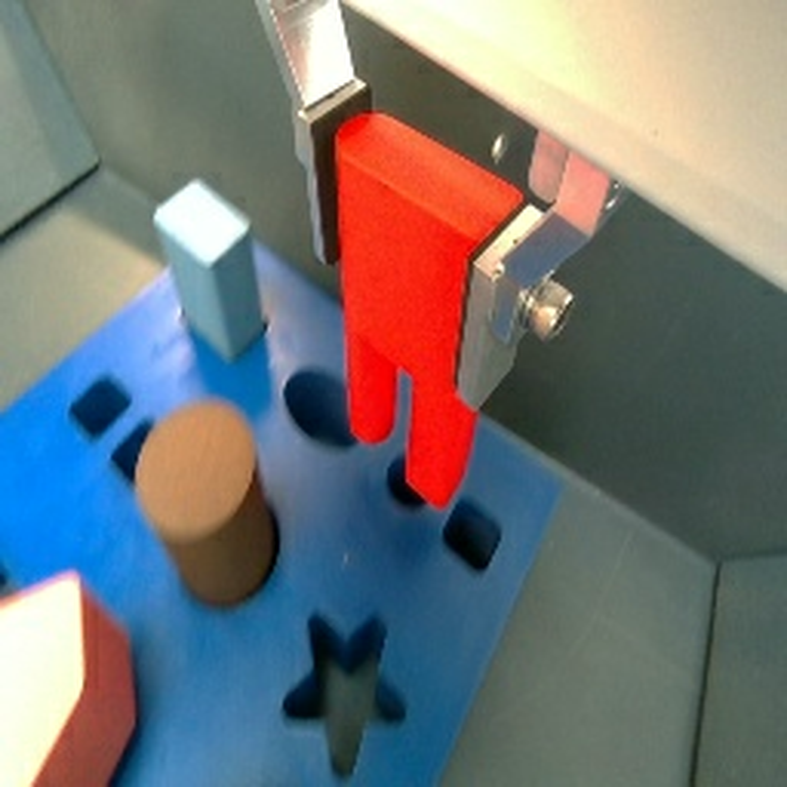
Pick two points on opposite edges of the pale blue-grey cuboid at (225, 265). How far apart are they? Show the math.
Real size ≈ 4.2 cm
Edges: (176, 282), (255, 256)
Size in pixels = sqrt((255 - 176)^2 + (282 - 256)^2) = 83 px
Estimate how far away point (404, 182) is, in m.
0.121
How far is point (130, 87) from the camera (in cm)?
34.0
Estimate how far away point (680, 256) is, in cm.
22.0
